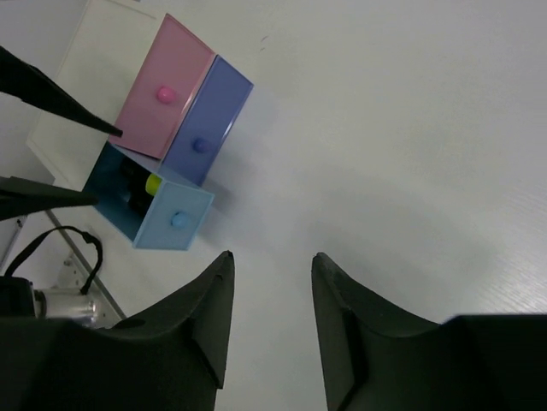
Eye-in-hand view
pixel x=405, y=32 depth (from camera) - 38.1 centimeters
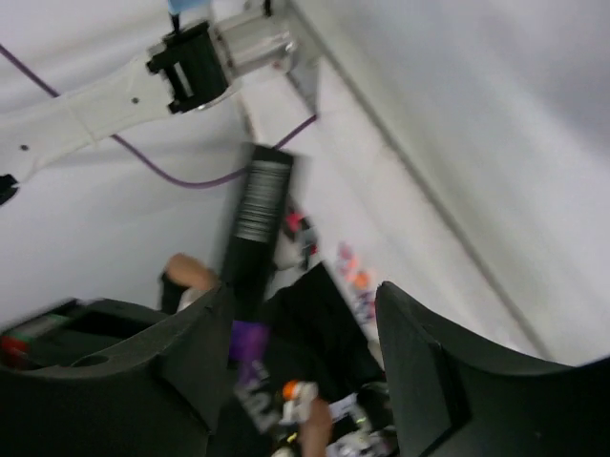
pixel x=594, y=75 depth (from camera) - 16.8 centimeters
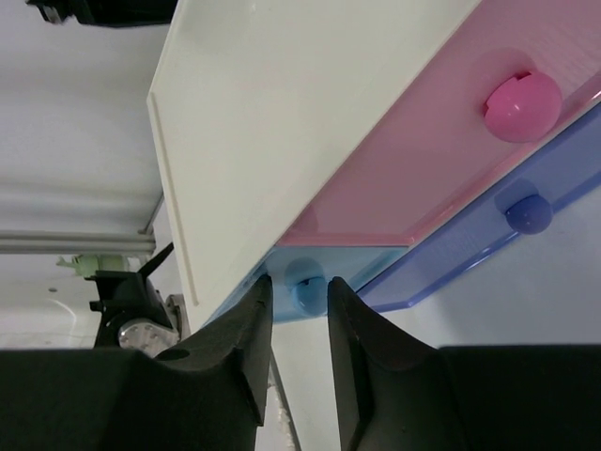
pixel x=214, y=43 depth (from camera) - 17.0 centimeters
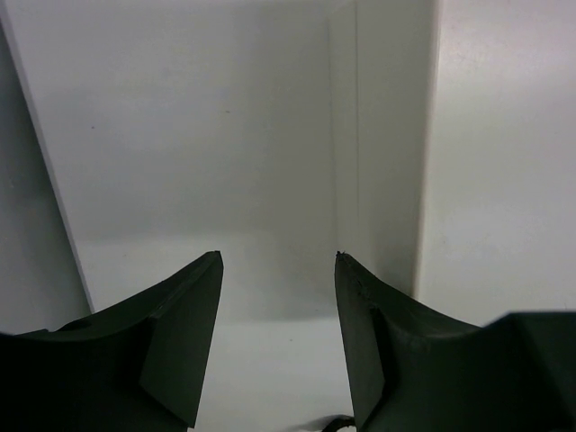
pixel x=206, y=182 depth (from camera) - 25.3 centimeters
